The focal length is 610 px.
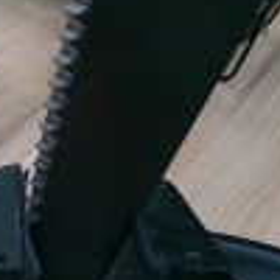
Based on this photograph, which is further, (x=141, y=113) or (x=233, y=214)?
(x=233, y=214)

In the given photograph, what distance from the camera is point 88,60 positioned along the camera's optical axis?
72 mm

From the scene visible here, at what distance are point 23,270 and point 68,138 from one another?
0.018 metres

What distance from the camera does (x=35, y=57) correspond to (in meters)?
0.305

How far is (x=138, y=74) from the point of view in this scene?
0.073m

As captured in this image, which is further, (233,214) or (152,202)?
(233,214)

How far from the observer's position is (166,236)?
0.280ft

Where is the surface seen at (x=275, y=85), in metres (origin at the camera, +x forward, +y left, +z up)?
(0.335, -0.067, 0.027)

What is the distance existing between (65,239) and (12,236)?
0.037ft

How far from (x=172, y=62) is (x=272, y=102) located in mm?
258

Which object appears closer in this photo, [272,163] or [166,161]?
[166,161]

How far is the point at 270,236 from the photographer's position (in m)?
0.252

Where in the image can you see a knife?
(149,32)

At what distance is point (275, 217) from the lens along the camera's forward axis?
261 millimetres

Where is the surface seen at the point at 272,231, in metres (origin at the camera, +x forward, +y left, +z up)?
(0.255, -0.051, -0.037)

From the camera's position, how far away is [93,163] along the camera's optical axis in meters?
0.081

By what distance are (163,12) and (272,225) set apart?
20.1 centimetres

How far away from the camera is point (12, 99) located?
0.905 feet
